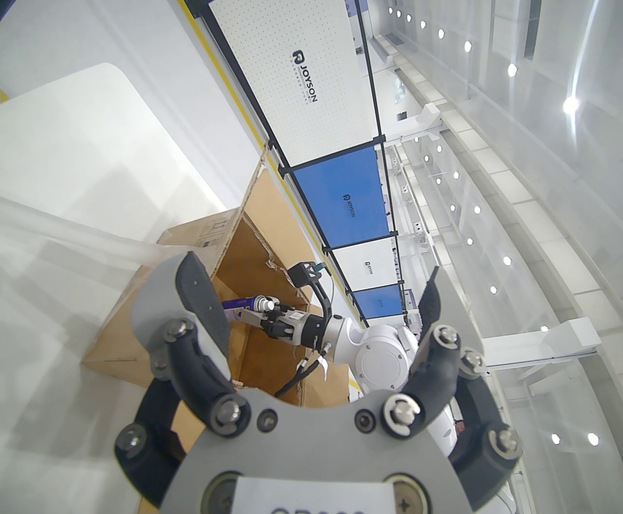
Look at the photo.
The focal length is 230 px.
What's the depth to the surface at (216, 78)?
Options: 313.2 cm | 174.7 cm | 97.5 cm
174.7 cm
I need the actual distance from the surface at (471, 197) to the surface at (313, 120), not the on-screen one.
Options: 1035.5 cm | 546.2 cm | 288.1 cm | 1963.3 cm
546.2 cm
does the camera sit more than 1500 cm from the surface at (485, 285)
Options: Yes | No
No
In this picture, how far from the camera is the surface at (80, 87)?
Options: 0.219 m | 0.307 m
0.307 m
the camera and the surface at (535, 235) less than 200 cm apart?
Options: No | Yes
No
